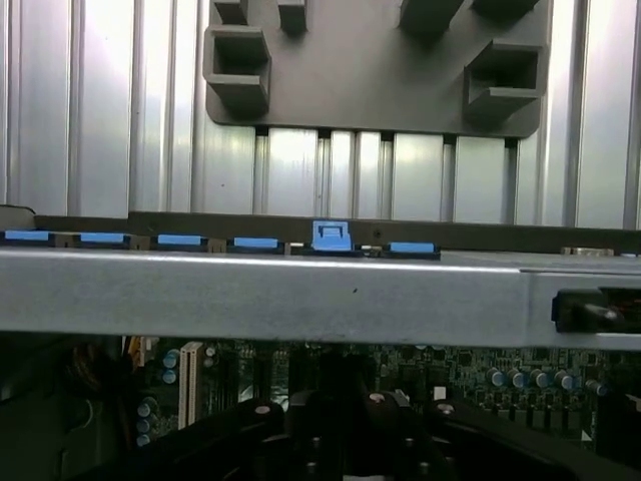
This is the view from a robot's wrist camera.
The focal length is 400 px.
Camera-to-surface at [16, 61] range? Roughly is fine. Approx. 0.25 meters
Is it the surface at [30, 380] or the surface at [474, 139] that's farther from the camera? The surface at [474, 139]
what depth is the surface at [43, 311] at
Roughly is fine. Approx. 0.08 meters
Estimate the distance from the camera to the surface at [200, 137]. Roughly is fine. Approx. 0.26 meters
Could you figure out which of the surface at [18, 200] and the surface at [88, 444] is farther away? The surface at [18, 200]
